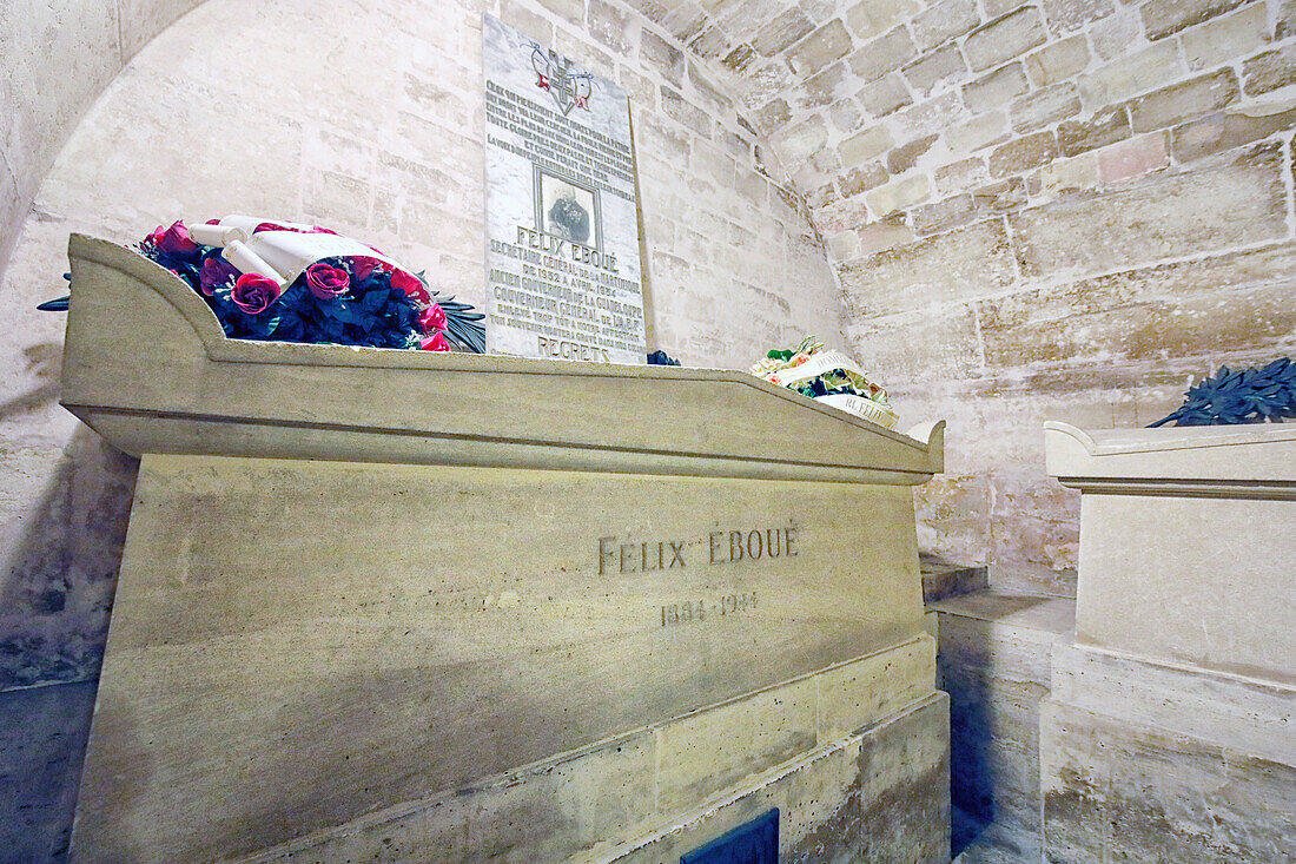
Is the marble memorial plaque located at <557, 206> nearer than 4.4 feet to the camera or not?
No

For this image, determine the depth of the bouquet of red roses. Give it in feet.
3.0 feet

Camera distance of the spot at pixel <26, 282>, in feet?
3.9 feet

what depth is the spot at pixel <1076, 671> at
Give it in feet.
5.0 feet

I'd like the distance from the camera to the spot at pixel <1228, 584>. Give it in feet.
4.4 feet

